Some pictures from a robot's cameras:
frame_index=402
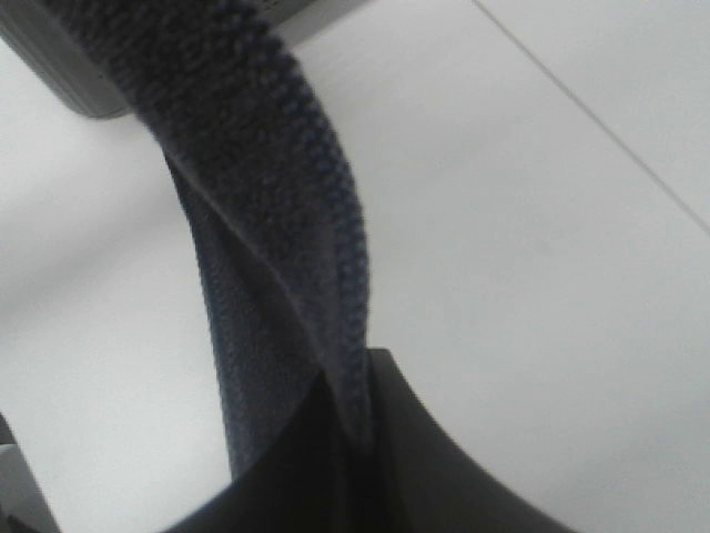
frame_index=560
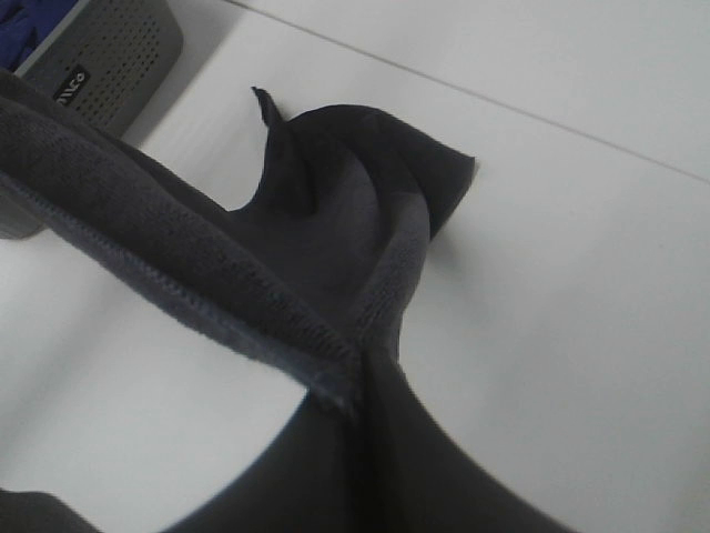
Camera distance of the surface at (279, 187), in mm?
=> 584 mm
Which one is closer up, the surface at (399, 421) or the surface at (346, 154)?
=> The surface at (399, 421)
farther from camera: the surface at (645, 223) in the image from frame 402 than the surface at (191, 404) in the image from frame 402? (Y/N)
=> Y
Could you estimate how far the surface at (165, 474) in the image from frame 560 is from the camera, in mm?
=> 506 mm
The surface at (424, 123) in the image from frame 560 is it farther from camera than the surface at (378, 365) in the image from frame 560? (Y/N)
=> Y
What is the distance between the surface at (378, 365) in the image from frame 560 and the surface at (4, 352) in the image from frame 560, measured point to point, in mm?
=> 578 mm
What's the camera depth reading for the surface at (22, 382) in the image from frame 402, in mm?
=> 450 mm
